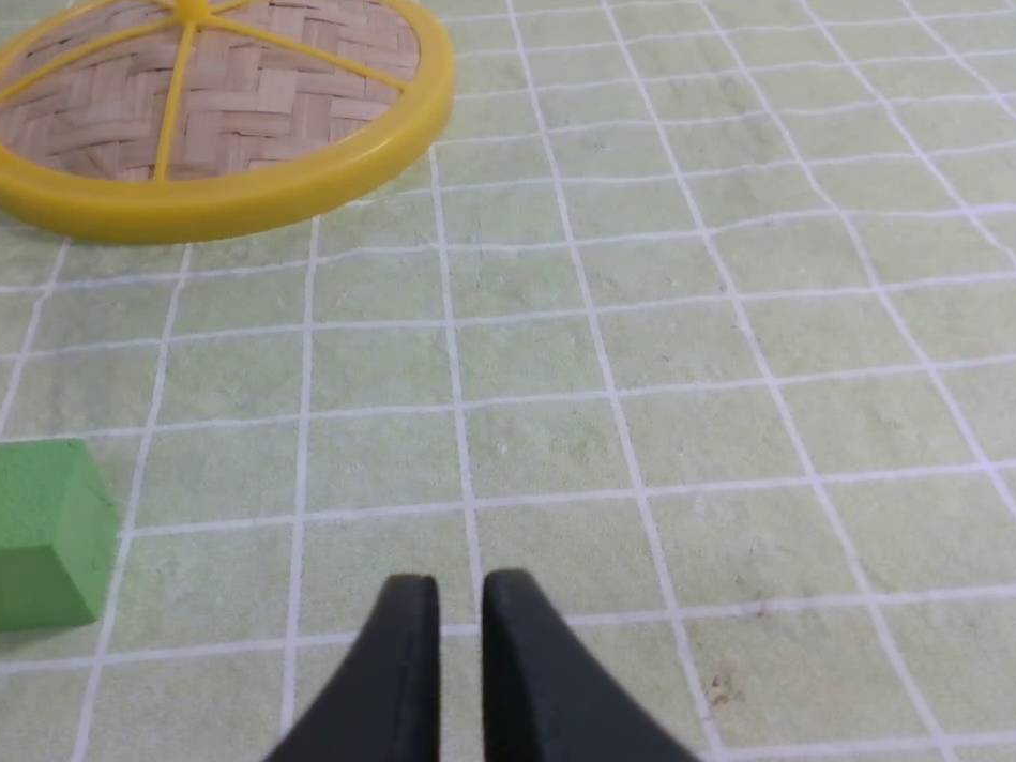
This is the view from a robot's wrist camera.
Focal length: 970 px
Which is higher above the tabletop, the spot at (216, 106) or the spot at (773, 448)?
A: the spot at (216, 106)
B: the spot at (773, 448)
A
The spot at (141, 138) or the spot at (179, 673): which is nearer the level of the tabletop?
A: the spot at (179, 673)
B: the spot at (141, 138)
A
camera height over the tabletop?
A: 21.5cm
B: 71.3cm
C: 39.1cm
A
